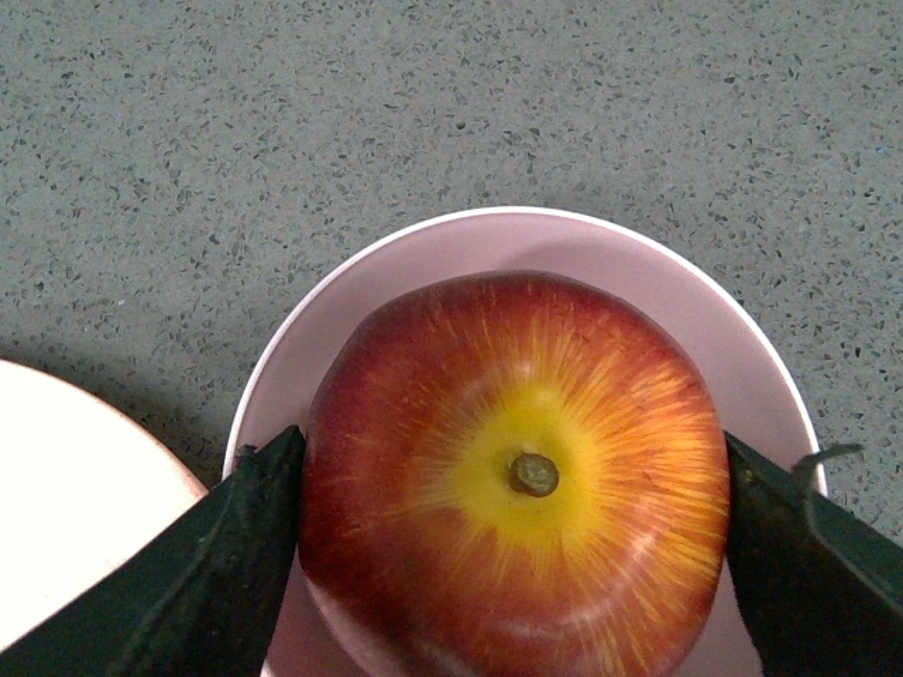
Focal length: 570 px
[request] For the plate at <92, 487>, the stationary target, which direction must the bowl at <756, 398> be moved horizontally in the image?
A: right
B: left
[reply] B: left
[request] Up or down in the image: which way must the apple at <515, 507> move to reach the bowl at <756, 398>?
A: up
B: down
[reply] A: up
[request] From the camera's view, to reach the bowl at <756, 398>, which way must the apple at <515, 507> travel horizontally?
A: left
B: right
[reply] B: right
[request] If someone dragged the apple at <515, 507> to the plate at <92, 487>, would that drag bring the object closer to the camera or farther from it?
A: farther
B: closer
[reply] A: farther
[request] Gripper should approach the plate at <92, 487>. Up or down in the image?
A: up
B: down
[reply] B: down
